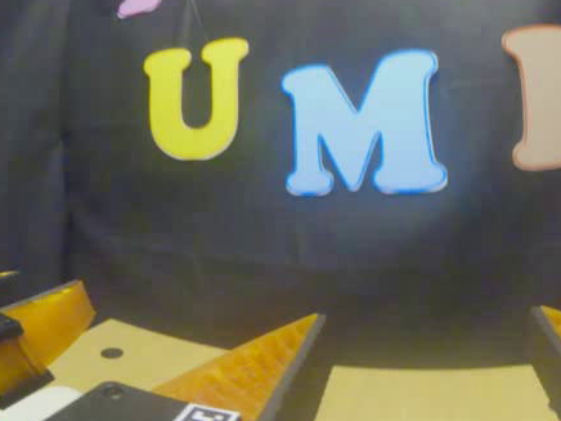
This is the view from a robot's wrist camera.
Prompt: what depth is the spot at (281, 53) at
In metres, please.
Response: Depth: 0.836m.

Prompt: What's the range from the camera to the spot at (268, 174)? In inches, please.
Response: Its depth is about 35.7in.

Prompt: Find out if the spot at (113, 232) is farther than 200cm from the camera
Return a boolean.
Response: False

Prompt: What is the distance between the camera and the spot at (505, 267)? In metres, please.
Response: About 0.712m from the camera.

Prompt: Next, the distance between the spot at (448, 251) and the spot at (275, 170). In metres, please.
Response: I'd say 0.406m.

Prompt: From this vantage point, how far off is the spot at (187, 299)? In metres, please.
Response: The depth is 1.142m.

